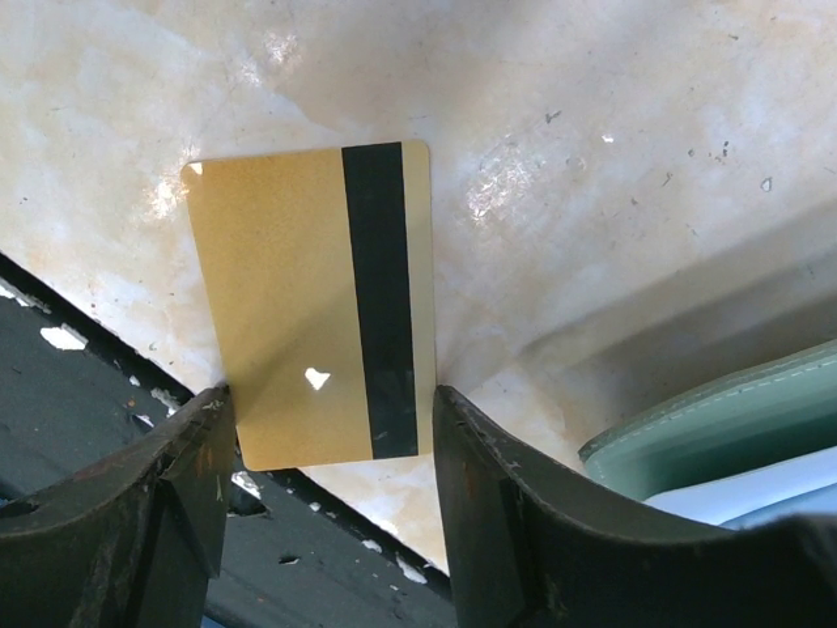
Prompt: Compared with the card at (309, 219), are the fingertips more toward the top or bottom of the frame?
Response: bottom

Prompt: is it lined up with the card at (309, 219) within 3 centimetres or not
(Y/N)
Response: N

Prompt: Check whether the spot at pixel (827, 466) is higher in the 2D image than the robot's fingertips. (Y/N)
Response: N

